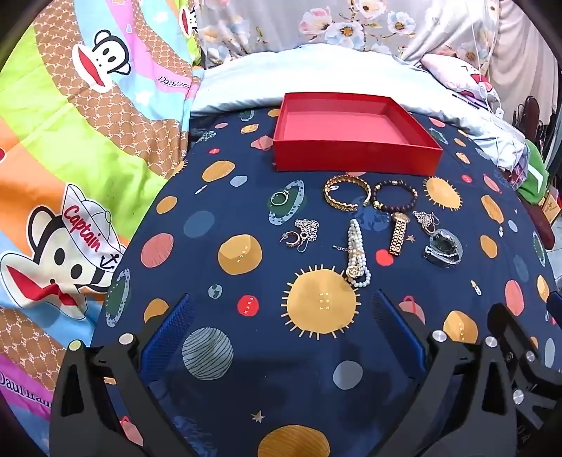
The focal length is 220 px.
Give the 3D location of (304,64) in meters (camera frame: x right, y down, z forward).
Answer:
(0.096, -0.688, 0.712)

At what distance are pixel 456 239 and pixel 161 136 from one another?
1.859 ft

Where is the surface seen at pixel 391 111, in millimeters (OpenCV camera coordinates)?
(243, -257, 382)

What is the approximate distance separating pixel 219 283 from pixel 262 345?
0.07 metres

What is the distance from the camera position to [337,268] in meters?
0.20

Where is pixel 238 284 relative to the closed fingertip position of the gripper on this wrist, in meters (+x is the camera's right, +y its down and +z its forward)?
(-0.040, 0.018, 0.065)

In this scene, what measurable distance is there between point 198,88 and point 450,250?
750 mm

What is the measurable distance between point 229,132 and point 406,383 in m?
0.48

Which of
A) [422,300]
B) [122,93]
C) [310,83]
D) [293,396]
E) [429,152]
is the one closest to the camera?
[293,396]

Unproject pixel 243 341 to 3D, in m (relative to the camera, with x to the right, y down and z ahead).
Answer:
(-0.032, 0.094, 0.161)

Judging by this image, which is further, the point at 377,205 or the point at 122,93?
the point at 122,93

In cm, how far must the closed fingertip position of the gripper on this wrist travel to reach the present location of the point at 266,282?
6.7

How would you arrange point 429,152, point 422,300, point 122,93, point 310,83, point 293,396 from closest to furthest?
point 293,396 < point 422,300 < point 429,152 < point 122,93 < point 310,83

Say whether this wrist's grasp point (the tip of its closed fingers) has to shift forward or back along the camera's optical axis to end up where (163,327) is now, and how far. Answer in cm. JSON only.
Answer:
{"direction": "back", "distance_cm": 5.5}

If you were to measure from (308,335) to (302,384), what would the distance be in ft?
0.14

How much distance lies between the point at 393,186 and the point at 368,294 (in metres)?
0.16

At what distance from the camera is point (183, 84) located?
49.5cm

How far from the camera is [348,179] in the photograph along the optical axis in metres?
0.27

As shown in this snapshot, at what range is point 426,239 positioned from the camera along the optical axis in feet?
0.67

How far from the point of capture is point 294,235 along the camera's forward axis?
22.6cm

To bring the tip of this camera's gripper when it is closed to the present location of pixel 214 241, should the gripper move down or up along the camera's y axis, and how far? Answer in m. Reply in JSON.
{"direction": "up", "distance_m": 0.021}

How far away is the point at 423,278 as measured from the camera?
0.18 m

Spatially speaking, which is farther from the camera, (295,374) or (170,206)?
(170,206)

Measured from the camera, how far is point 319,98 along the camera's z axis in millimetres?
405

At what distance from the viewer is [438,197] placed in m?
0.24

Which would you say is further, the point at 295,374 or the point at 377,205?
the point at 377,205

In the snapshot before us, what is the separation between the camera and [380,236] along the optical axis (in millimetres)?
215
